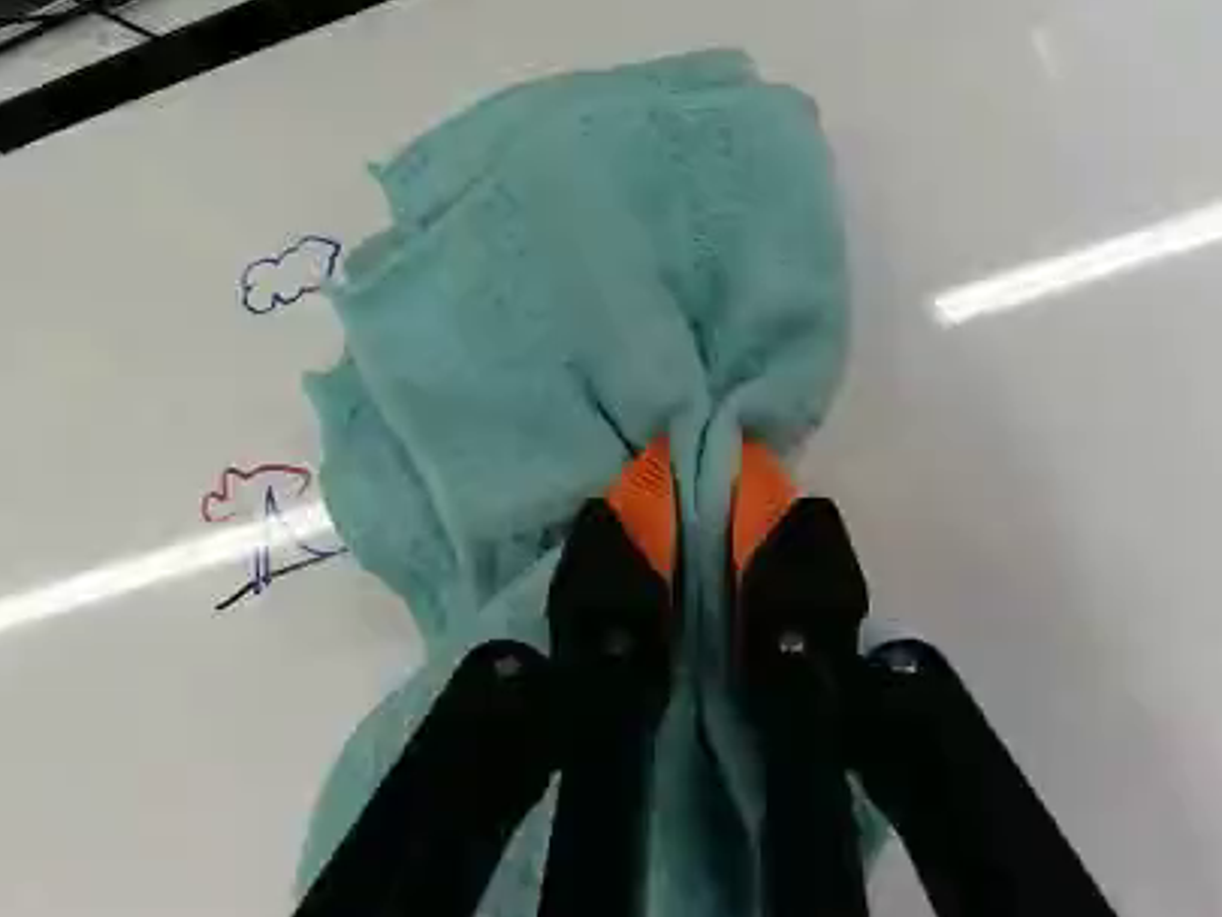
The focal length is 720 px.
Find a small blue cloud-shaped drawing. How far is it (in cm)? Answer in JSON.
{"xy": [297, 269], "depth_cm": 27.2}
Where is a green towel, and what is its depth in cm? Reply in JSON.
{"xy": [604, 269], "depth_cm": 21.1}
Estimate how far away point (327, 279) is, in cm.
26.7
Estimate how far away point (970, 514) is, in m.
0.199
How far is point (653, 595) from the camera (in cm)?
12.5
